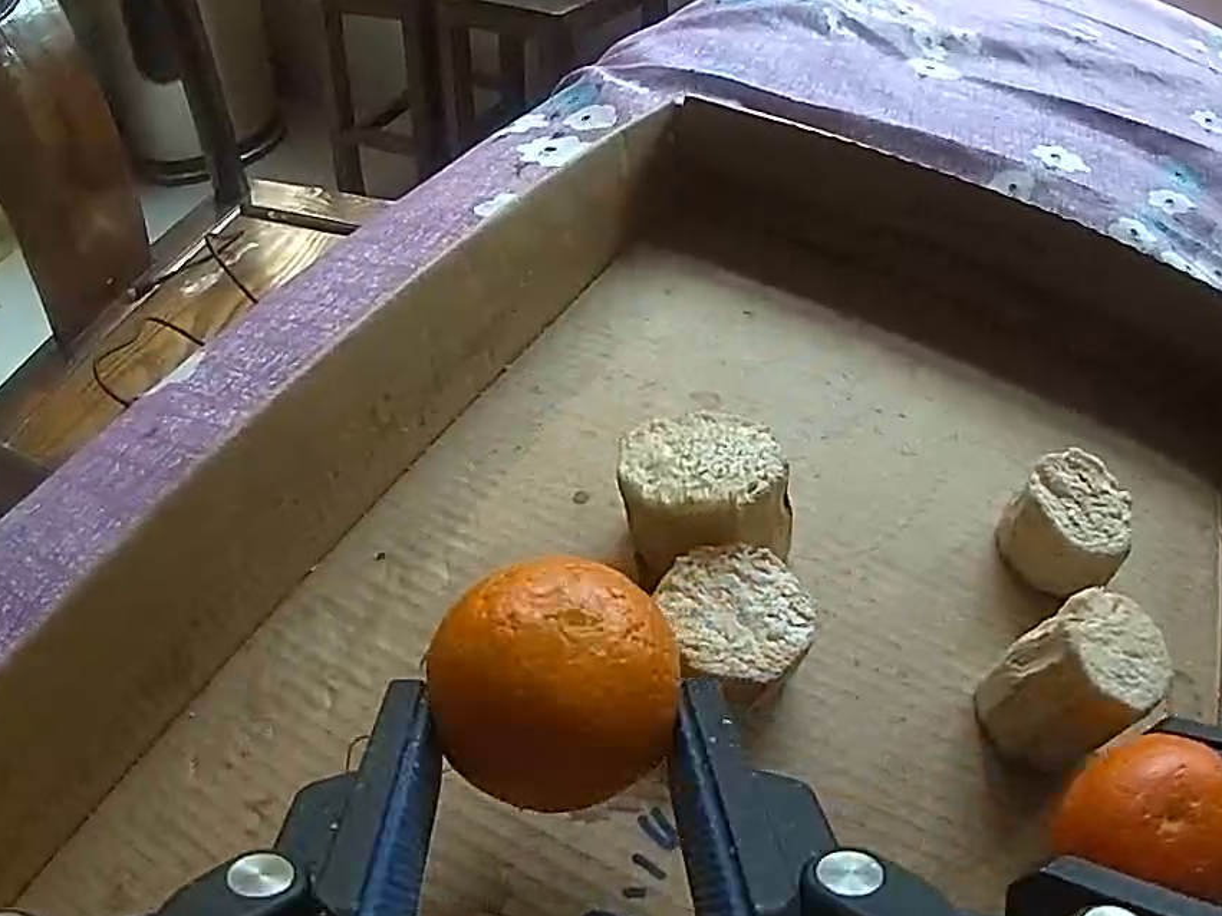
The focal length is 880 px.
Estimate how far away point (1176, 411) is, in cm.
21.7
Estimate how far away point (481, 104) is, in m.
1.43
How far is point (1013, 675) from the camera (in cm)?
14.4
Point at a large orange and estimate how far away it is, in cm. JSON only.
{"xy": [553, 669], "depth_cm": 10.5}
